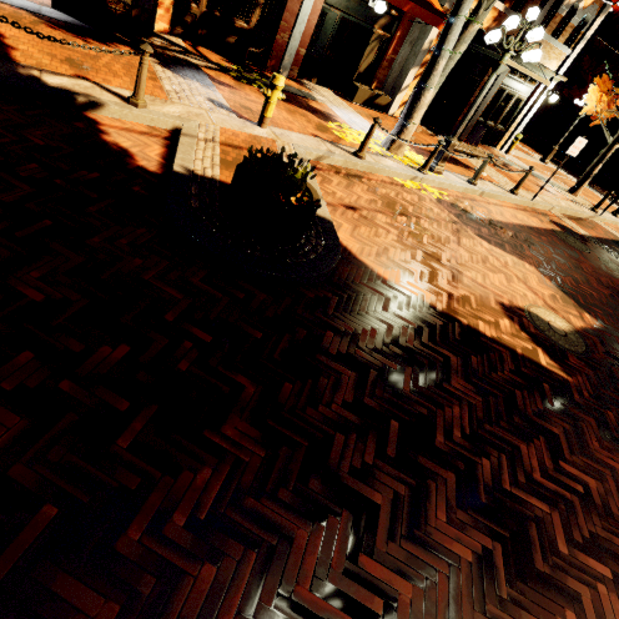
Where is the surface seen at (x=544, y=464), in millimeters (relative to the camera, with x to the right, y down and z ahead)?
(2142, 1397, 3917)

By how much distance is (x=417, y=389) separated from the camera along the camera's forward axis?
392cm

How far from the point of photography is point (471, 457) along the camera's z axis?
3585mm

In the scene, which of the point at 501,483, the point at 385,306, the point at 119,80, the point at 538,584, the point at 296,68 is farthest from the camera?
the point at 296,68

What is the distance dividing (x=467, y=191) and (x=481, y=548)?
29.8 feet

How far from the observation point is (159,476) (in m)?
2.40

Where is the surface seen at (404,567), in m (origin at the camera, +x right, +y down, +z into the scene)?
(0.58, 1.58, 2.67)

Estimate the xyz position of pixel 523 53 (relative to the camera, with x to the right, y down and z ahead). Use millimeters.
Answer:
(4694, -5659, 8546)

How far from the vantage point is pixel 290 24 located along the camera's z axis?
10.7 meters

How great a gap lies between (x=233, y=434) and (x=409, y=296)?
10.3ft

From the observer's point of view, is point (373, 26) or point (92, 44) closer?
point (92, 44)

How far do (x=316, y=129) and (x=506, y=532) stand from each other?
318 inches

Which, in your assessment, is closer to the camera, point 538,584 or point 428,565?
point 428,565

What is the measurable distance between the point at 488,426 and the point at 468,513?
104 cm

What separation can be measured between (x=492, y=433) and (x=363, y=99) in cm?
1191

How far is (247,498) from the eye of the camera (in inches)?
99.7

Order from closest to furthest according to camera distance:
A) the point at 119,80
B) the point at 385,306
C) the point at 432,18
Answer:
the point at 385,306, the point at 119,80, the point at 432,18

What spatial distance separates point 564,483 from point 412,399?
5.00ft

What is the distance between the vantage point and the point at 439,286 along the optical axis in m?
5.71

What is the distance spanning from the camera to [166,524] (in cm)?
225

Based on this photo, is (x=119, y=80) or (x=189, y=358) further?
(x=119, y=80)

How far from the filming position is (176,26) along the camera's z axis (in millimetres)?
9767

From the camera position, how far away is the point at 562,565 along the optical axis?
319 cm
